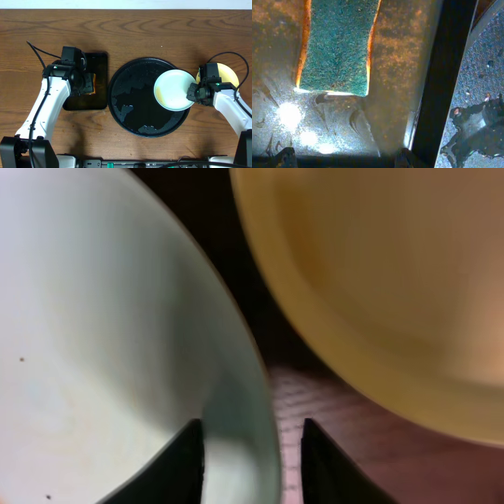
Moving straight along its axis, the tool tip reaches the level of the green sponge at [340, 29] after 7.8 centimetres.
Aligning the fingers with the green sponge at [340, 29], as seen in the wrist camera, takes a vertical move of 4.0 centimetres up.
